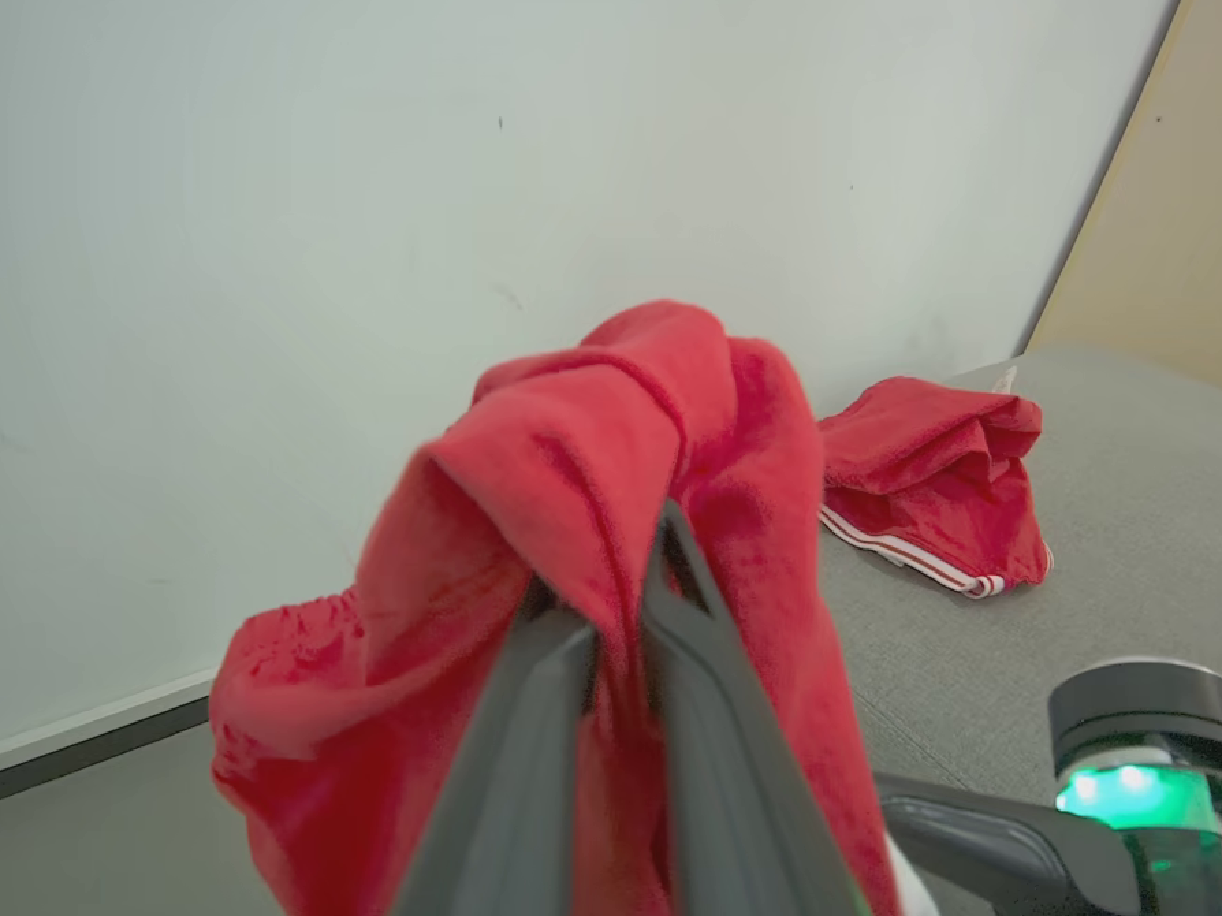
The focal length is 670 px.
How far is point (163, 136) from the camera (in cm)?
46.1
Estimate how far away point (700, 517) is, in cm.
11.3
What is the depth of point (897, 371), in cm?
130.1
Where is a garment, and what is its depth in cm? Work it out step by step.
Pixel: (927, 499)
Edge pixels: (936, 384), (936, 580)
Span in pixels = 580 - 384 = 196 px
Actual span ≈ 15.7 cm
Distance from the camera = focal length · actual span / span in pixels = 670 · 15.7 / 196 = 53.7 cm
